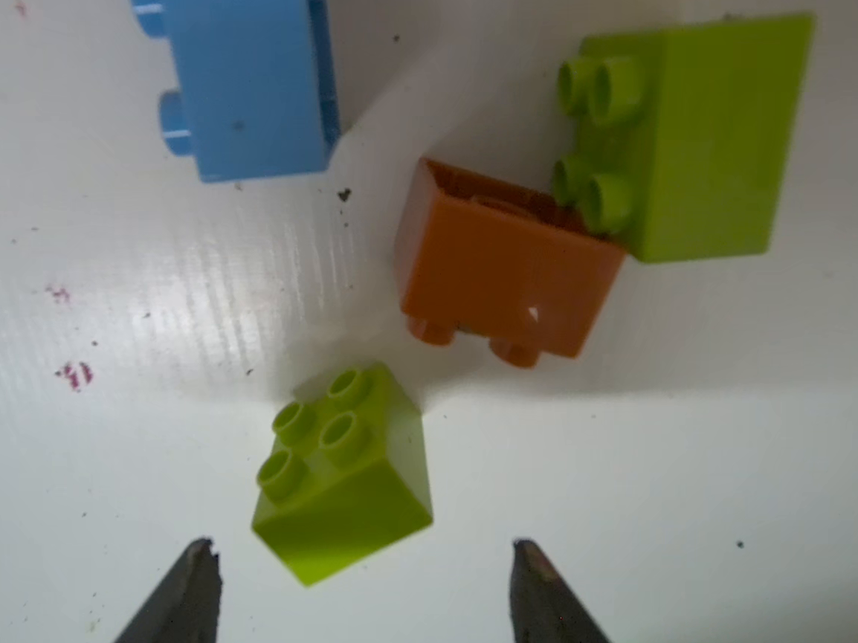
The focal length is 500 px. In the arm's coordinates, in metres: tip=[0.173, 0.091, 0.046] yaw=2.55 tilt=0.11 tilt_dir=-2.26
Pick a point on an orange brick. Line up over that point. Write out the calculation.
Orange brick: at (508, 265)
Going straight down, the gripper lands at: (363, 553)
Offset right in the image ~ 0.023 m
Offset up in the image ~ 0.056 m
Image right, in the arm's axes = (cos(yaw), sin(yaw)) = (cos(2.55), sin(2.55)) = (-0.830, 0.558)
Image up, in the arm's axes = (-sin(yaw), cos(yaw)) = (-0.558, -0.830)
Move = offset right * image right + offset up * image up = 0.023 * (-0.830, 0.558) + 0.056 * (-0.558, -0.830) = (-0.050, -0.034) m
Goal = tip + move = (0.173, 0.091) + (-0.050, -0.034) = (0.123, 0.057) m
Distance to move = sqrt((-0.050)**2 + (-0.034)**2) = 0.060 m
Lined up to begin with (within 0.02 m)? 0.060 >= 0.02, so no
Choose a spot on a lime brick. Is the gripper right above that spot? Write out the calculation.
Lime brick: at (344, 473)
Going straight down, the gripper lands at: (363, 553)
Offset right in the image ~ -0.004 m
Offset up in the image ~ 0.017 m
Image right, in the arm's axes = (cos(yaw), sin(yaw)) = (cos(2.55), sin(2.55)) = (-0.830, 0.558)
Image up, in the arm's axes = (-sin(yaw), cos(yaw)) = (-0.558, -0.830)
Move = offset right * image right + offset up * image up = -0.004 * (-0.830, 0.558) + 0.017 * (-0.558, -0.830) = (-0.006, -0.016) m
Goal = tip + move = (0.173, 0.091) + (-0.006, -0.016) = (0.167, 0.075) m
Distance to move = sqrt((-0.006)**2 + (-0.016)**2) = 0.017 m
Lined up (within 0.02 m)? 0.017 < 0.02, so yes
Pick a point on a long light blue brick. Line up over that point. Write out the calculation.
Long light blue brick: at (248, 10)
Going straight down, the gripper lands at: (363, 553)
Offset right in the image ~ -0.016 m
Offset up in the image ~ 0.090 m
Image right, in the arm's axes = (cos(yaw), sin(yaw)) = (cos(2.55), sin(2.55)) = (-0.830, 0.558)
Image up, in the arm's axes = (-sin(yaw), cos(yaw)) = (-0.558, -0.830)
Move = offset right * image right + offset up * image up = -0.016 * (-0.830, 0.558) + 0.090 * (-0.558, -0.830) = (-0.037, -0.084) m
Goal = tip + move = (0.173, 0.091) + (-0.037, -0.084) = (0.136, 0.007) m
Distance to move = sqrt((-0.037)**2 + (-0.084)**2) = 0.092 m
Lined up to begin with (within 0.02 m)? 0.092 >= 0.02, so no
